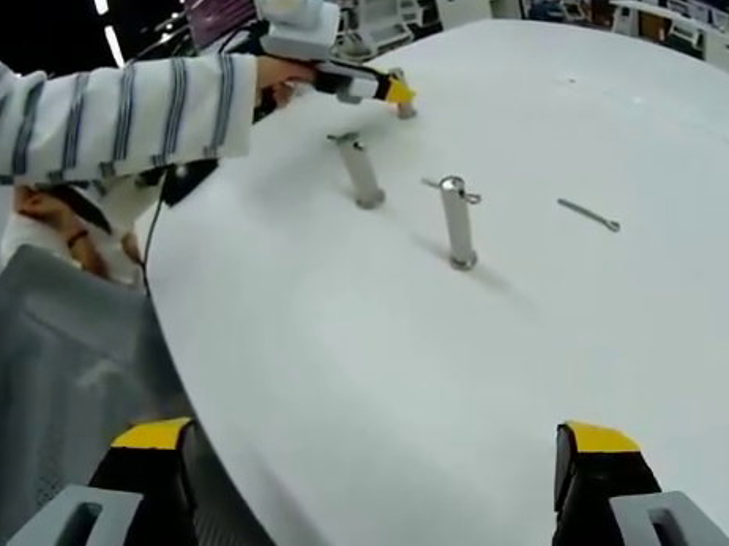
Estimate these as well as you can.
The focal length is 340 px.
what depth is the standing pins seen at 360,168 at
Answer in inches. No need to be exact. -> ~10 inches.
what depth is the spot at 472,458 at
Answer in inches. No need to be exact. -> ~5 inches.
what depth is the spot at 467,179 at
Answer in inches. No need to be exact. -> ~11 inches.
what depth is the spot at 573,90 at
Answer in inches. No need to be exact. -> ~13 inches.
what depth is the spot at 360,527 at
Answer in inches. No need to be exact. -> ~5 inches.
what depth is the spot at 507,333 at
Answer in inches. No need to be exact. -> ~7 inches.
